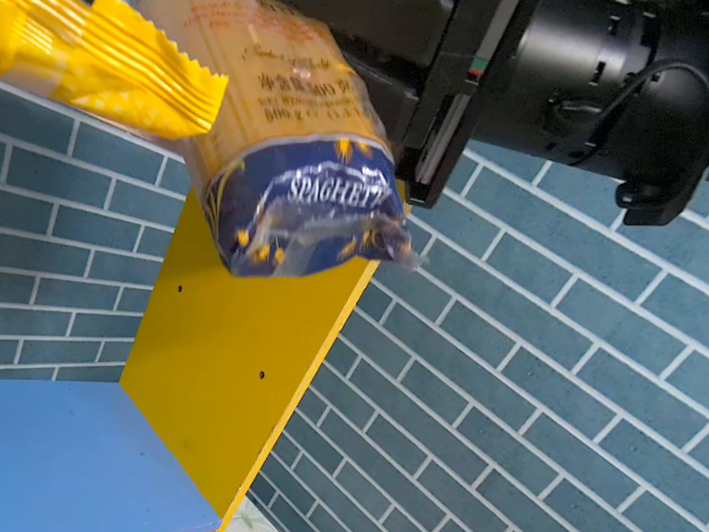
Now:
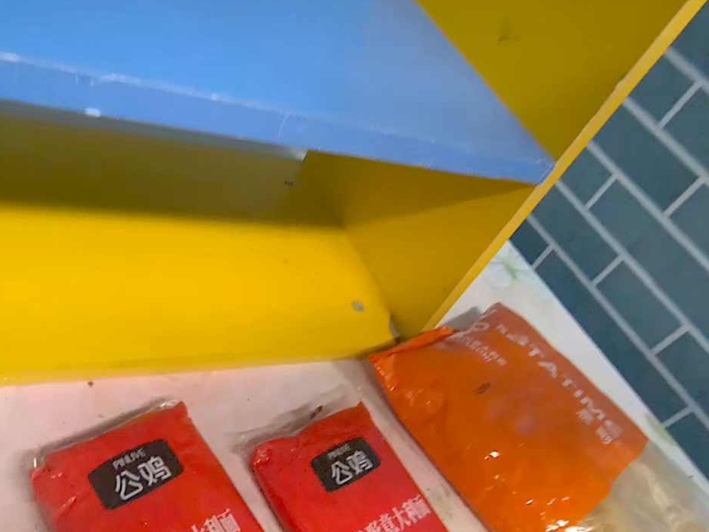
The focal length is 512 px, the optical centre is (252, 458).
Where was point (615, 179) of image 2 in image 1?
[302, 453]
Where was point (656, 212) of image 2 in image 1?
[327, 474]
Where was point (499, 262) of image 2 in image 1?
[236, 523]
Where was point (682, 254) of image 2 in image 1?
[348, 500]
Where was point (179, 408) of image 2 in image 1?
out of view
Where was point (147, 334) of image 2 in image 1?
out of view
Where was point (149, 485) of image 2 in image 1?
out of view
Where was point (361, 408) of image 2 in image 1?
out of view
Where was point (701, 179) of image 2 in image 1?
[345, 458]
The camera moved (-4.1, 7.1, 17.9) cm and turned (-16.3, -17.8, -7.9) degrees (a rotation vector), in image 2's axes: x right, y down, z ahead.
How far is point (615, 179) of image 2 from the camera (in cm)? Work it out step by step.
Same point in image 1: (302, 453)
Lens distortion: small, but non-square pixels can throw off triangulation
Estimated depth ≈ 51.8 cm
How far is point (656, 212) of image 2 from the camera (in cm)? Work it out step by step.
Same point in image 1: (327, 474)
Lens distortion: small, but non-square pixels can throw off triangulation
Estimated depth ≈ 49.7 cm
